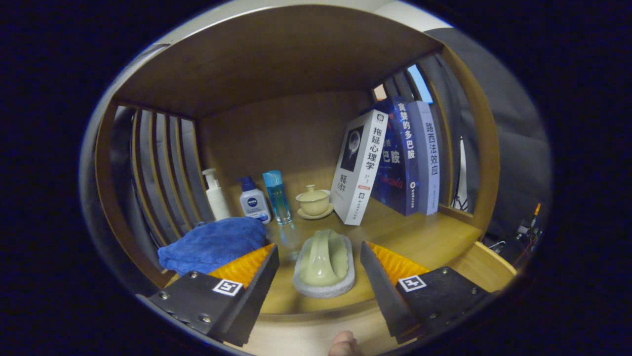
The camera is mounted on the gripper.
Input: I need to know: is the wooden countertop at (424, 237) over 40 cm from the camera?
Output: no
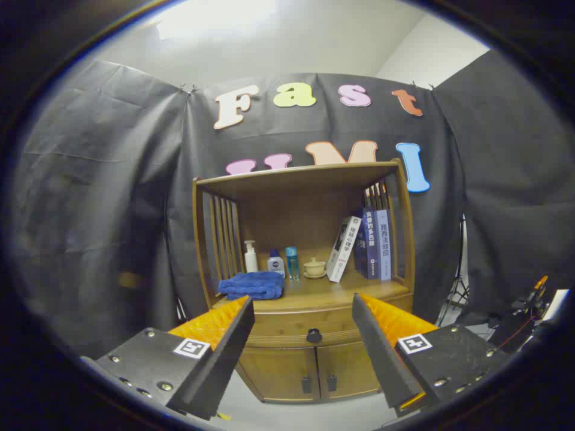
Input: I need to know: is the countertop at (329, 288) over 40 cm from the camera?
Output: yes
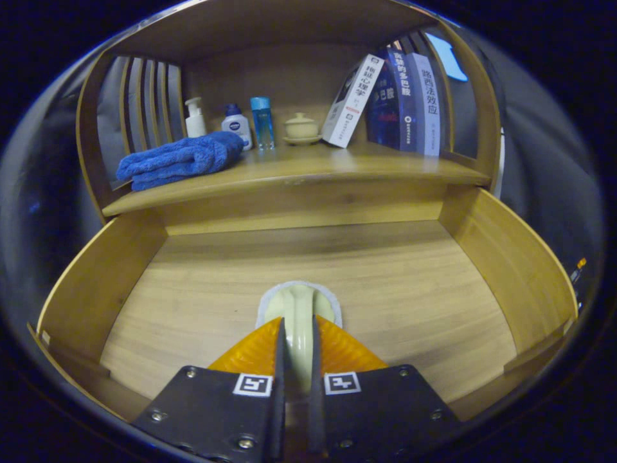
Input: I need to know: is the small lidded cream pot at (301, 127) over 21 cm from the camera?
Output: yes
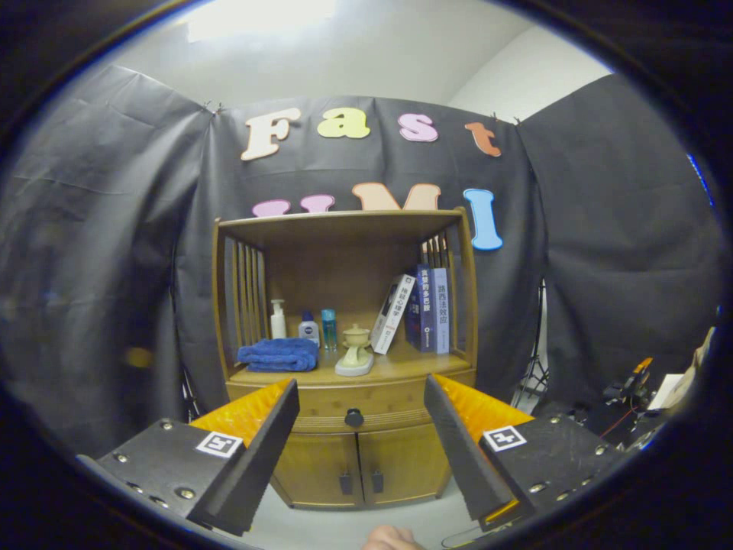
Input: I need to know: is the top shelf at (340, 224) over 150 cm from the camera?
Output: no
